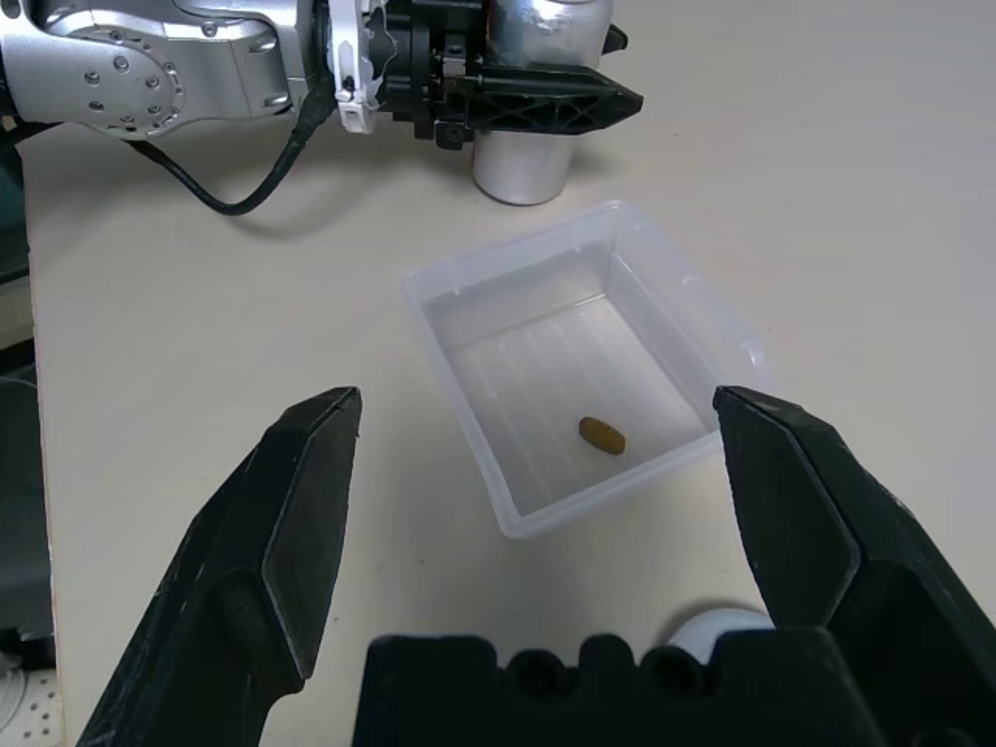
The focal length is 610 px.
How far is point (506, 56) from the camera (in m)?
0.260
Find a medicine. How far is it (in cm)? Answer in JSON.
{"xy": [603, 436], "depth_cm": 22.4}
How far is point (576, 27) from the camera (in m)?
0.249
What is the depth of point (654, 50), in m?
0.422
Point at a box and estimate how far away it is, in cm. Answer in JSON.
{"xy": [584, 366], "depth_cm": 25.2}
